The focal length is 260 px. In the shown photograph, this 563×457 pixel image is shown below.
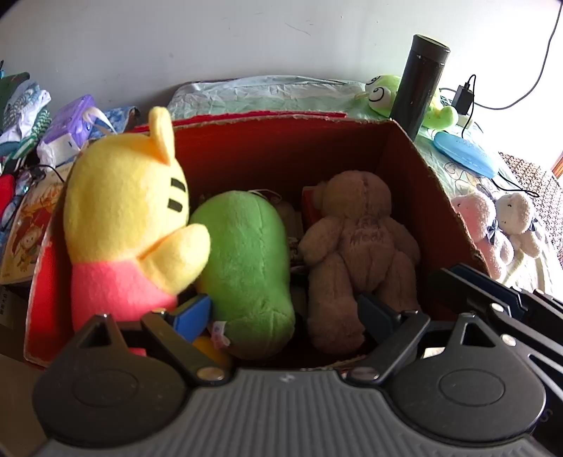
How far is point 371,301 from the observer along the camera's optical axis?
12.4 centimetres

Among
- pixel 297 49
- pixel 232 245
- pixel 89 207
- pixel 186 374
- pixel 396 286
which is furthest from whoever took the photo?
pixel 297 49

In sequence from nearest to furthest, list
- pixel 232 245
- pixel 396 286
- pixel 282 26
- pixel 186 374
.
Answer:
pixel 186 374 → pixel 232 245 → pixel 396 286 → pixel 282 26

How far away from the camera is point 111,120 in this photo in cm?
42.8

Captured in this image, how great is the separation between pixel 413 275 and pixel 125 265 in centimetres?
20.4

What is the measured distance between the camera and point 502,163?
474 millimetres

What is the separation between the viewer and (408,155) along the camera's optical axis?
0.213 meters

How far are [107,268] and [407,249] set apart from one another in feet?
0.711

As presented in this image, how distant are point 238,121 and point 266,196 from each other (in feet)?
0.270

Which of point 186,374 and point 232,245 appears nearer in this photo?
point 186,374

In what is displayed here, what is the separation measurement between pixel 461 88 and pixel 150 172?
67.3cm

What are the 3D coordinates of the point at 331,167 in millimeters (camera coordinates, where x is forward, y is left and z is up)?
(264, -43, 68)

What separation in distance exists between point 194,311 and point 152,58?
618 millimetres

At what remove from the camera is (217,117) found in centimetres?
19.9

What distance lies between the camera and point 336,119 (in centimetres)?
21.8

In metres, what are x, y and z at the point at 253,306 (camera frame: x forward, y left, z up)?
(0.146, 0.021, -0.041)

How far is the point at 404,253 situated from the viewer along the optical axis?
0.201 m

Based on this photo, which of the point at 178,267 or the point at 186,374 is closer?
the point at 186,374

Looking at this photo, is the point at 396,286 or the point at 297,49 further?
the point at 297,49

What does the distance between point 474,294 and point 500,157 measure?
630mm

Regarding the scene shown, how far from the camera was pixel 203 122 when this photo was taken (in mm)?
194

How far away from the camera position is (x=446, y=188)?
1.253 ft

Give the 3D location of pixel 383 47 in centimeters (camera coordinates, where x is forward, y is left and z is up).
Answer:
(49.1, -22.5, 45.3)
